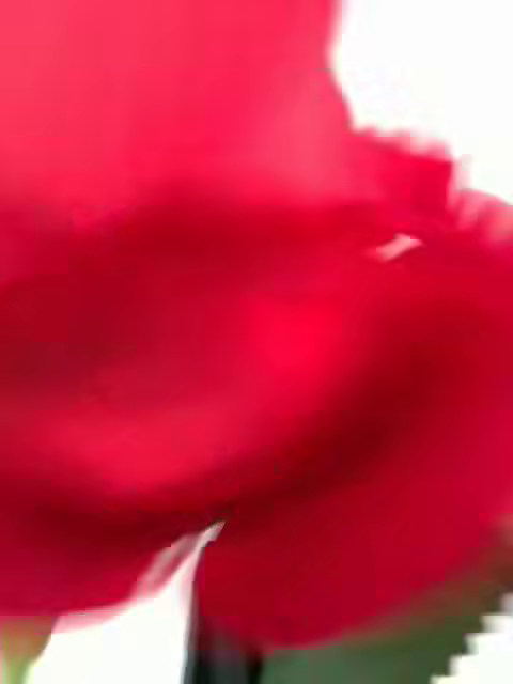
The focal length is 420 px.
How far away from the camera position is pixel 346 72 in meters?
0.10

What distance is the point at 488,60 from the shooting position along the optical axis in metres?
0.10

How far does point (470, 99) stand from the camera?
95 mm

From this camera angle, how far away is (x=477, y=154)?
97 millimetres

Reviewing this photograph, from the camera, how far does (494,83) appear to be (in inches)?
3.75

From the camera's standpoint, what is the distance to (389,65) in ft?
0.31

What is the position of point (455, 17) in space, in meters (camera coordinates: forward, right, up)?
(0.094, 0.046, 0.074)

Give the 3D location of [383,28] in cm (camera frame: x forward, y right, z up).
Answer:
(9.4, 3.0, 7.1)

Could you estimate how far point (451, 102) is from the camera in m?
0.10

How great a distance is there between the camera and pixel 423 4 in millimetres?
93

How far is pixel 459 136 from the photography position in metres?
0.10
